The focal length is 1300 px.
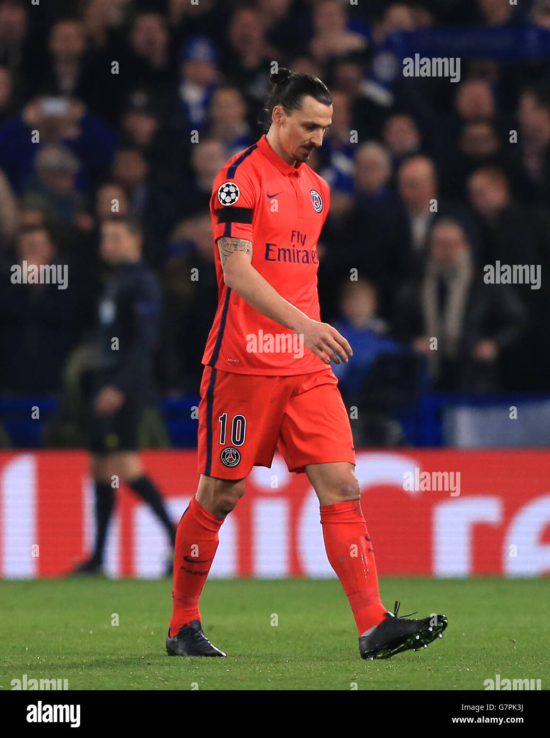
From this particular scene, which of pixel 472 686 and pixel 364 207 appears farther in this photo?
pixel 364 207

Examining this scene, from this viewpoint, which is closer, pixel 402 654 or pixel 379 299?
pixel 402 654

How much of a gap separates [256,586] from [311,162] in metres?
3.74

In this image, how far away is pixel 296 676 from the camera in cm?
428

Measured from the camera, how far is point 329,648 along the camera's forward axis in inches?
203

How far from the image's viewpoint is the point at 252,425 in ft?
15.6

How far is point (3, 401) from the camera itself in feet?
30.8

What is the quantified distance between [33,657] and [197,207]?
5.91 m

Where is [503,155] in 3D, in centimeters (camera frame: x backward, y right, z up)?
(-1040, 183, 171)

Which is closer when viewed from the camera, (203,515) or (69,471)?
(203,515)

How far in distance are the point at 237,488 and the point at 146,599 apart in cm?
269

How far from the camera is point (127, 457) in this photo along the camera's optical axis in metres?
8.68

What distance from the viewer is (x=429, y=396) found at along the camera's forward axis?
8.91 meters

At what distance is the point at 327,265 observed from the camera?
9547 millimetres

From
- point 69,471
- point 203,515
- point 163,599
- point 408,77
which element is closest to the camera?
point 203,515

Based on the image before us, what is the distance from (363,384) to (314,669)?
4.54m

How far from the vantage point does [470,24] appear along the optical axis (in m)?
11.7

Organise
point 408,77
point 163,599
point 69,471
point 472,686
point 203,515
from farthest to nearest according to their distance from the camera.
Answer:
point 408,77 → point 69,471 → point 163,599 → point 203,515 → point 472,686

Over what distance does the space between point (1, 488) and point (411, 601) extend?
310cm

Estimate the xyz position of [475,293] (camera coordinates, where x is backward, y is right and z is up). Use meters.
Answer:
(-9.28, 1.43, 0.54)

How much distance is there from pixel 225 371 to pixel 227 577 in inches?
160

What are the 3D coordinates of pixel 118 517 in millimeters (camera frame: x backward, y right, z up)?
(-8828, -1065, -1011)

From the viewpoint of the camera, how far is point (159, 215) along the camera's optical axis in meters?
10.4
